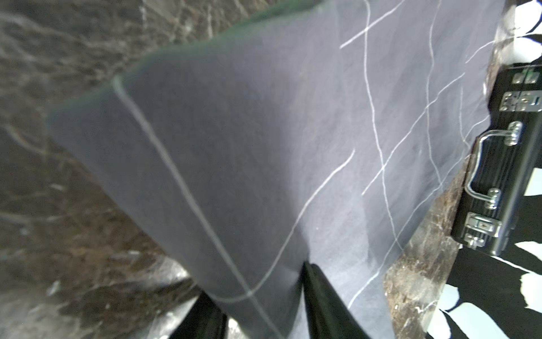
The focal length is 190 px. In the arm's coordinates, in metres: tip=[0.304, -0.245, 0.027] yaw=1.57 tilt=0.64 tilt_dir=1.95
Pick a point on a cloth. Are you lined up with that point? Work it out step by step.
Cloth: pixel (356, 85)
Spot straight below the gripper: (267, 273)
Offset right in the image ≈ 0.046 m
Offset up in the image ≈ 0.085 m
Image right, in the arm's axes = (cos(yaw), sin(yaw)) = (cos(1.57), sin(1.57)) = (0.001, 1.000)
Image up, in the arm's axes = (-sin(yaw), cos(yaw)) = (-1.000, 0.001)
Move = offset right × image right + offset up × image up = 0.046 × (0.001, 1.000) + 0.085 × (-1.000, 0.001) = (-0.085, 0.046) m
New position = tip + move = (0.304, -0.245) + (-0.085, 0.046) = (0.219, -0.199) m
Distance to move = √((-0.085)² + 0.046²) = 0.097 m
Lined up (within 0.02 m)? 0.097 ≥ 0.02, so no
